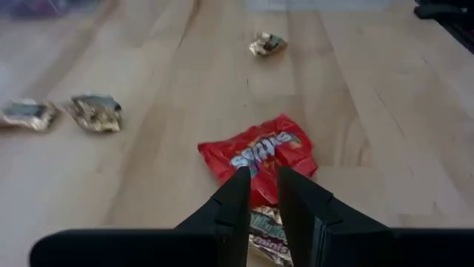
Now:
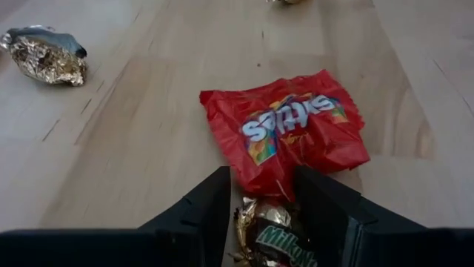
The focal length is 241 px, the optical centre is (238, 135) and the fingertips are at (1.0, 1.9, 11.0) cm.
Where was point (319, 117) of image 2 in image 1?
[282, 146]
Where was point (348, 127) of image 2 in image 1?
[302, 149]
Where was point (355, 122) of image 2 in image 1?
[307, 145]
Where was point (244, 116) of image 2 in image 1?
[231, 154]
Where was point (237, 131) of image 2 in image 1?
[227, 164]
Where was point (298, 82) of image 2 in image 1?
[265, 126]
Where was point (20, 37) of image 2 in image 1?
[79, 102]
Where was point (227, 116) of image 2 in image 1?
[219, 157]
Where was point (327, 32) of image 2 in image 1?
[297, 75]
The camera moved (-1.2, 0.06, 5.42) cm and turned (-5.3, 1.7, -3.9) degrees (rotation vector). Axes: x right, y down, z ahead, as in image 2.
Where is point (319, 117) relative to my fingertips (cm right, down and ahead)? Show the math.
In image 1: (282, 146)
Lens distortion: small
Corrected for the turn = (282, 146) rotated by (5.3, -1.7, 3.9) degrees = (275, 126)
Shift in x = 275 - 319 = -44 px
Pixels from centre = 275 - 238 = 37 px
Depth = (focal length * move right - pixels from centre * move ahead) / shift = (241 * (-1.2) - 37 * 5.42) / (-44) = (-289.2 - 200.54) / (-44) = -489.74 / (-44) = 11.1 cm
Right of the camera = (x - centre x) * depth / focal length = (319 - 238) * 11.1 / 241 = 3.7 cm
Down from the camera = (y - centre y) * depth / focal length = (117 - 135) * 11.1 / 241 = -0.8 cm
From the fingertips = (right, down, depth) - fingertips = (3.7, -0.8, 11.1) - (1.0, 1.9, 11.0) = (2.7, -2.7, 0.1) cm
Would closing now pinch that exact spot? no
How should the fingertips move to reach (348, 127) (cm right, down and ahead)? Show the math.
In image 1: (302, 149)
Lens distortion: small
Corrected for the turn = (302, 149) rotated by (5.3, -1.7, 3.9) degrees = (294, 131)
Shift in x = 294 - 348 = -54 px
Pixels from centre = 294 - 238 = 56 px
Depth = (focal length * move right - pixels from centre * move ahead) / shift = (241 * (-1.2) - 56 * 5.42) / (-54) = (-289.2 - 303.52) / (-54) = -592.72 / (-54) = 11.0 cm
Right of the camera = (x - centre x) * depth / focal length = (348 - 238) * 11.0 / 241 = 5.0 cm
Down from the camera = (y - centre y) * depth / focal length = (127 - 135) * 11.0 / 241 = -0.4 cm
From the fingertips = (right, down, depth) - fingertips = (5.0, -0.4, 11.0) - (1.0, 1.9, 11.0) = (4.0, -2.3, 0.0) cm
Would closing now pinch that exact spot? no
